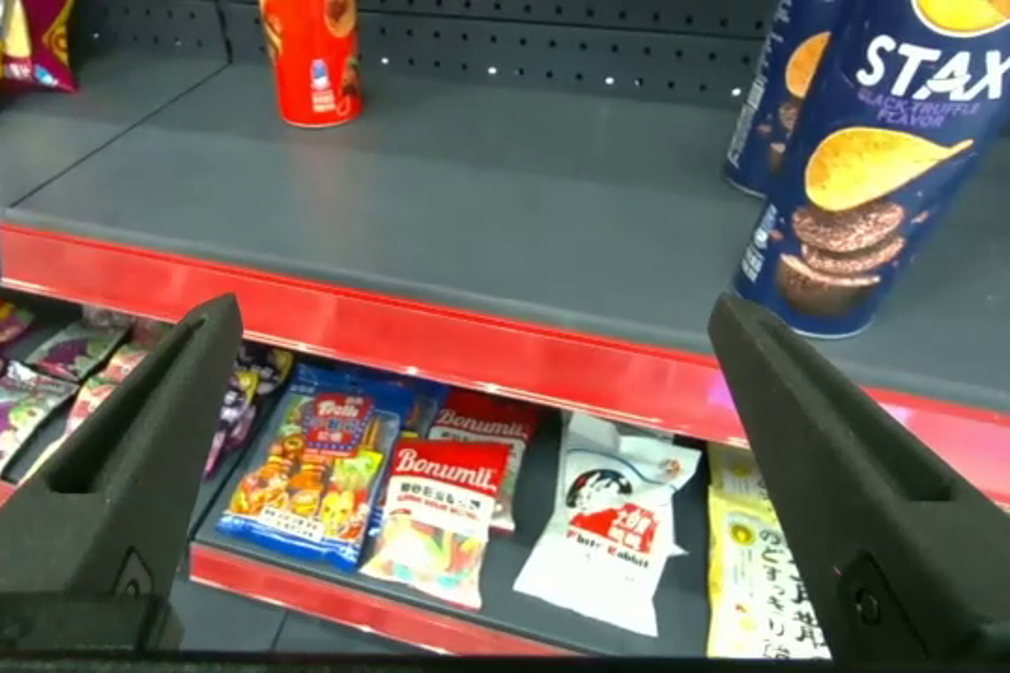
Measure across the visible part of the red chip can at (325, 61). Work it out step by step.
Real size ≈ 6.1 cm
Edge pixels: (274, 64), (358, 60)
Apparent size = √((358 − 274)² + (64 − 60)²) = 84 px
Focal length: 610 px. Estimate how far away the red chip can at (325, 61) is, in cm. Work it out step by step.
Distance from the camera = focal length × real size / apparent size = 610 × 6.1 / 84 = 44.3 cm
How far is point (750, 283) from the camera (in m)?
0.305
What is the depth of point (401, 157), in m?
0.435
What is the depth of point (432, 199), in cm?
39.3
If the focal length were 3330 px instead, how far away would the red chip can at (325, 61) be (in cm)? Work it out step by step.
Distance from the camera = focal length × real size / apparent size = 3330 × 6.1 / 84 = 241.8 cm
